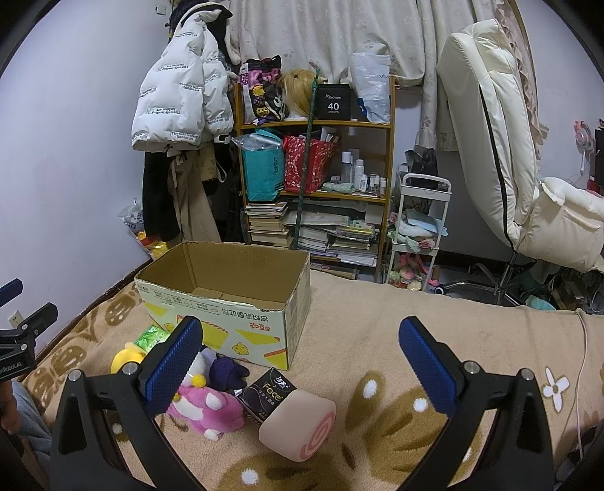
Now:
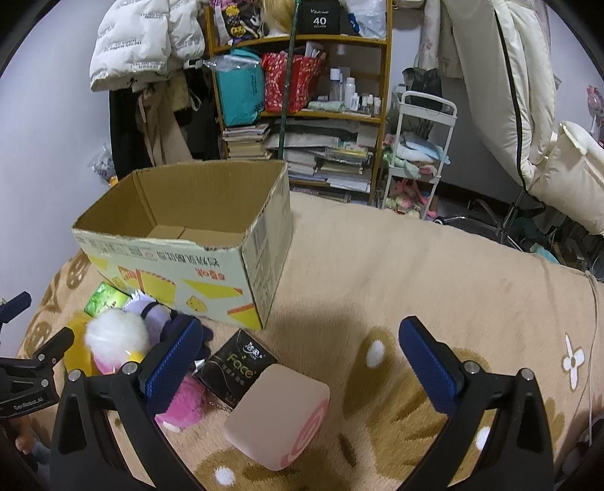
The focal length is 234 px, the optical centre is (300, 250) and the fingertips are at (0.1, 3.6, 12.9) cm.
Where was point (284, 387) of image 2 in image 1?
[302, 402]
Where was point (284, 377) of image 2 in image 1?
[303, 396]
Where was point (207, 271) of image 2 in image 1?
[258, 324]
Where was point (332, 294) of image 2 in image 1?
[339, 347]
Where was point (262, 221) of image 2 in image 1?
[295, 294]
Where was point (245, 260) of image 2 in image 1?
[286, 319]
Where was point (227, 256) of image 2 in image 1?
[274, 315]
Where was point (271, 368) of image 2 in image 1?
[293, 392]
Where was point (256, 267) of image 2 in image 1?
[290, 324]
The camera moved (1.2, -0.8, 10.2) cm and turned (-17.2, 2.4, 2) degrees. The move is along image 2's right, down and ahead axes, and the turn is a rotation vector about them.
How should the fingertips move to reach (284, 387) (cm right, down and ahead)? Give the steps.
Match in image 1: (302, 402)
Lens distortion: too large to triangulate
Depth ≈ 15.1 cm
Right of the camera ≈ -1.2 cm
Down from the camera ≈ 10.1 cm
From the fingertips = (right, down, depth) - fingertips = (-1.2, 10.1, 15.1) - (0.1, 3.6, 12.9) = (-1.3, 6.5, 2.2) cm
Between the fingers? no
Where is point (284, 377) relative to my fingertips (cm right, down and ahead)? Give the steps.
Match in image 1: (303, 396)
Lens distortion: too large to triangulate
Depth ≈ 15.9 cm
Right of the camera ≈ -1.2 cm
Down from the camera ≈ 9.7 cm
From the fingertips = (right, down, depth) - fingertips = (-1.2, 9.7, 15.9) - (0.1, 3.6, 12.9) = (-1.3, 6.1, 3.0) cm
Between the fingers? no
